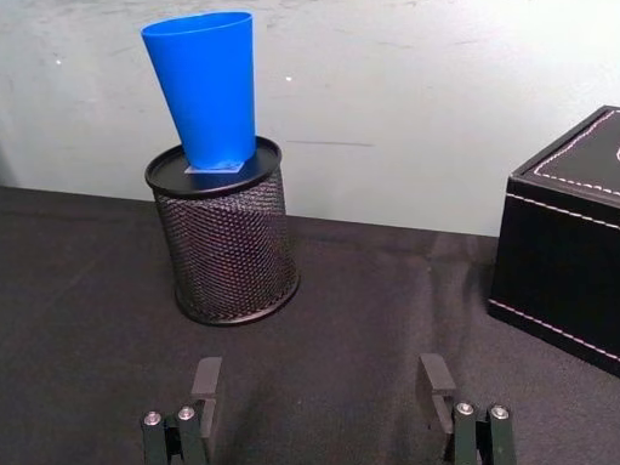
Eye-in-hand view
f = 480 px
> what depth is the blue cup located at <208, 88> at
0.253 m.
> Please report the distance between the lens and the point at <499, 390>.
0.251 m.
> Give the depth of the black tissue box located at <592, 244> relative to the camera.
0.230 m.
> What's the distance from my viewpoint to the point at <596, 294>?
0.242 m.
